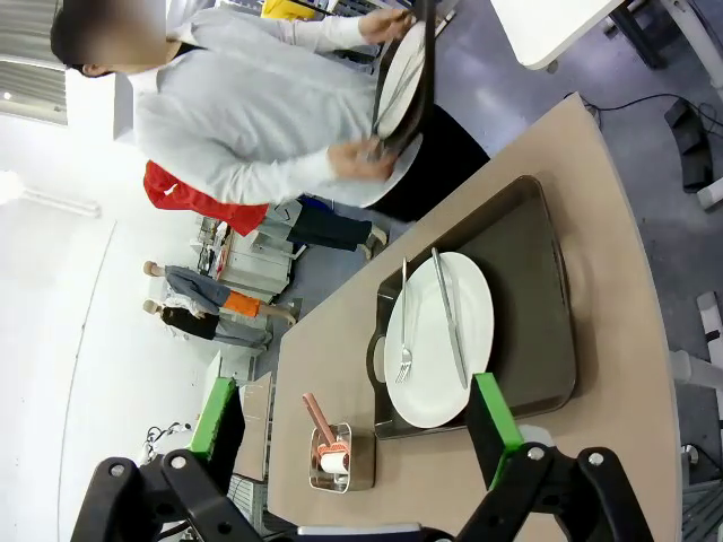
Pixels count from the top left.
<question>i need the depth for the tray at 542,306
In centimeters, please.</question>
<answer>44.1 cm</answer>
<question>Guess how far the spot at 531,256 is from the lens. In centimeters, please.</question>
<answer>47.6 cm</answer>
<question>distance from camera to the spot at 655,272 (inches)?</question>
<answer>40.0 in</answer>
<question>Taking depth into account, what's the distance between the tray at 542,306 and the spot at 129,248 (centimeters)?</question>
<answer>569.8 cm</answer>
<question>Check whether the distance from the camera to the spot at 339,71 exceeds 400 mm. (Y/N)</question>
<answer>Y</answer>
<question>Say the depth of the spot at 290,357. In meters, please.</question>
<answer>1.245 m</answer>
